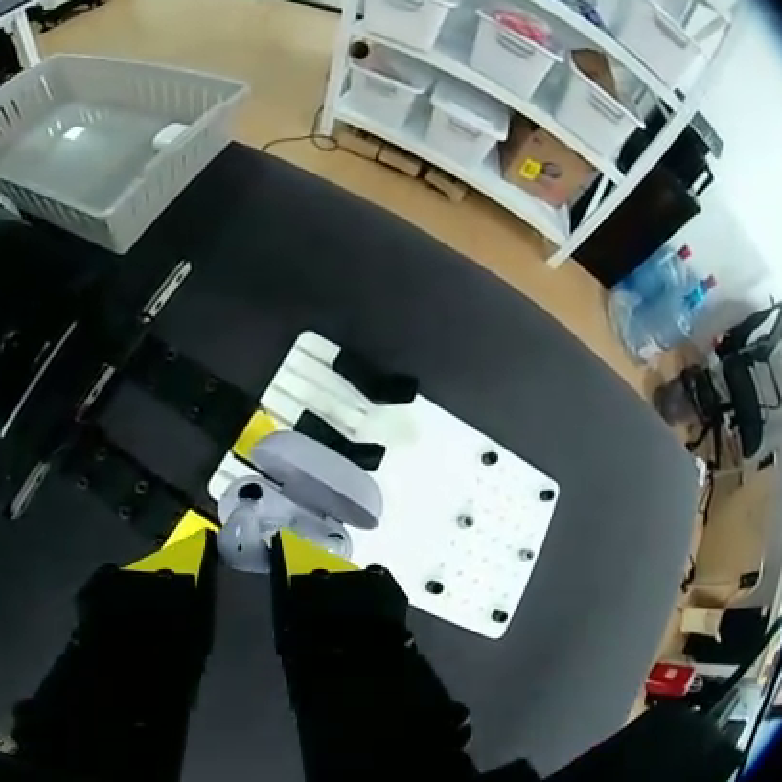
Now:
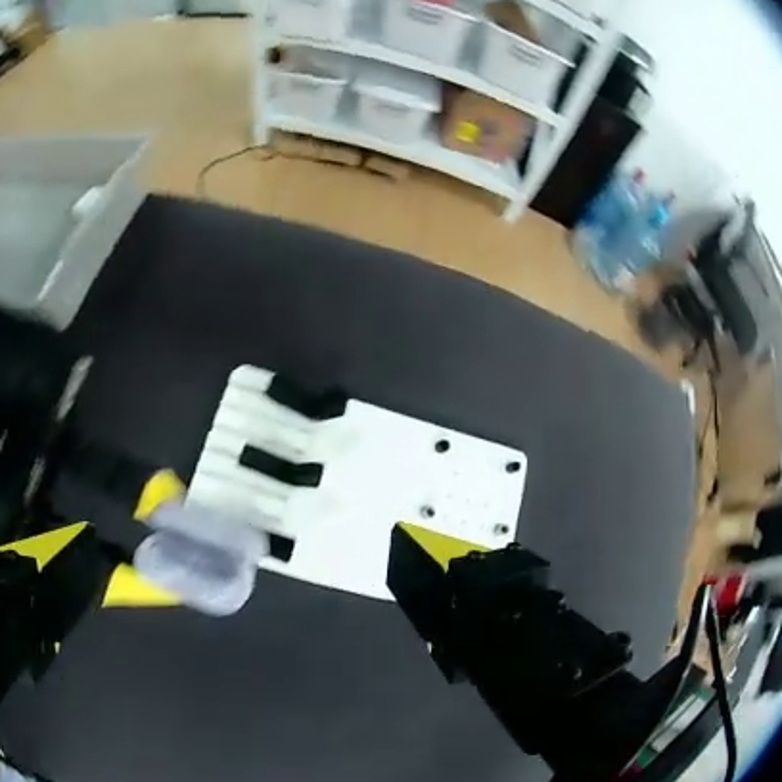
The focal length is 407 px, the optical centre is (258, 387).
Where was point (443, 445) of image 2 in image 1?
[491, 458]
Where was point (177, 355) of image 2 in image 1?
[240, 307]
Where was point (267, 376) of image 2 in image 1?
[332, 349]
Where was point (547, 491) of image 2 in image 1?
[571, 527]
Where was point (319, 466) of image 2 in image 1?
[381, 448]
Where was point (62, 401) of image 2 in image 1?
[149, 307]
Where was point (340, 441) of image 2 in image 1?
[396, 430]
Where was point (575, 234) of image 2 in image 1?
[613, 295]
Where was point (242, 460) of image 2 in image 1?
[297, 426]
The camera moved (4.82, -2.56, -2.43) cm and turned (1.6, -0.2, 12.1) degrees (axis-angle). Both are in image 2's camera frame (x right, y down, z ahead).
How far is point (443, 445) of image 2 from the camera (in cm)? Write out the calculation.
Match in image 1: (491, 458)
Lens distortion: too large to triangulate
Estimated depth: about 33.0 cm
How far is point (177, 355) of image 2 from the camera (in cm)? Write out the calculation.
Match in image 1: (240, 307)
Lens distortion: small
With the camera's turn undone = (240, 307) rotated by (-1.6, 0.2, -12.1) degrees = (226, 324)
Parallax in x = 226 - 177 = 49 px
Pixels from centre = 226 - 258 = -32 px
Depth = (focal length * move right - pixels from centre * move ahead) / parallax = (407 * 4.82 - (-32) * (-2.43)) / 49 = (1961.74 - 77.76) / 49 = 1883.98 / 49 = 38.4 cm
